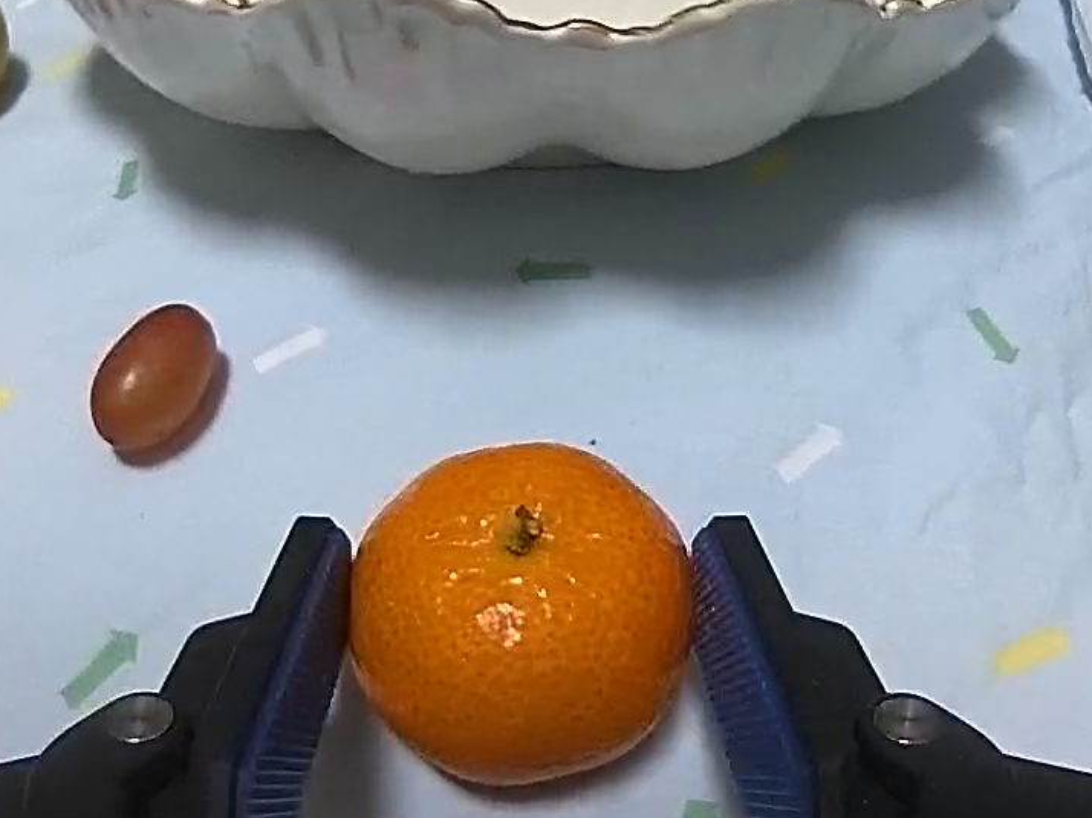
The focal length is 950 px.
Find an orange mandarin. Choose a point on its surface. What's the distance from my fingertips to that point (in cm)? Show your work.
Where the fingertips would meet: pixel (525, 544), depth ≈ 12.9 cm
Orange mandarin: pixel (520, 610), depth ≈ 10.3 cm
Forward = object depth - fingertip depth = 10.3 - 12.9 = -2.6 cm
Right of the fingertips ≈ -0.1 cm
Down from the fingertips ≈ 0.0 cm
Total distance = √(forward² + right² + down²) = √((-2.6)² + (-0.1)² + 0.0²) = 2.6 cm
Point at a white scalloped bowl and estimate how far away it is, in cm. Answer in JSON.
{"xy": [554, 106], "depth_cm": 15.4}
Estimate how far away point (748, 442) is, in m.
0.160
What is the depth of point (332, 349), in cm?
17.5
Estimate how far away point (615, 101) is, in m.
0.152
